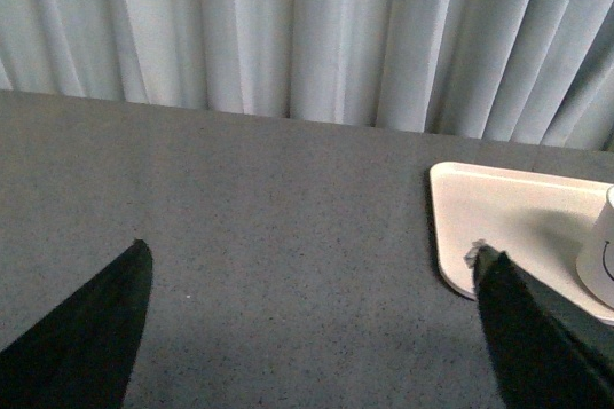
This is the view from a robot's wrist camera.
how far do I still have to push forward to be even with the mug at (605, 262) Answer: 21.3 centimetres or so.
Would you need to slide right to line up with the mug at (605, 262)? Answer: Yes
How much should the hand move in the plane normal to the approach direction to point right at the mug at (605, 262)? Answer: Move 28.0 centimetres to the right and 19.9 centimetres down.
